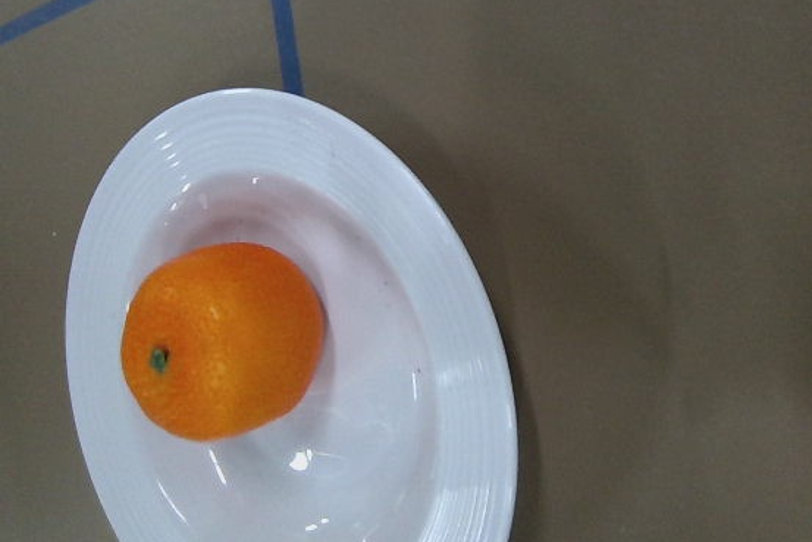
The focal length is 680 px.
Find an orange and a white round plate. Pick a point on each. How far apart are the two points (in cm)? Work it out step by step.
Orange: pixel (223, 326), depth ≈ 23.1 cm
White round plate: pixel (392, 456), depth ≈ 25.4 cm
Offset across the image ≈ 7.6 cm
Depth offset = 25.4 - 23.1 = 2.3 cm
Total distance = √(offset across the image² + depth offset²) = √(7.6² + 2.3²) = 7.9 cm
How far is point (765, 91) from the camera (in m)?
0.19
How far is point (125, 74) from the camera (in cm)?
33.1
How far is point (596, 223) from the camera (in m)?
0.22
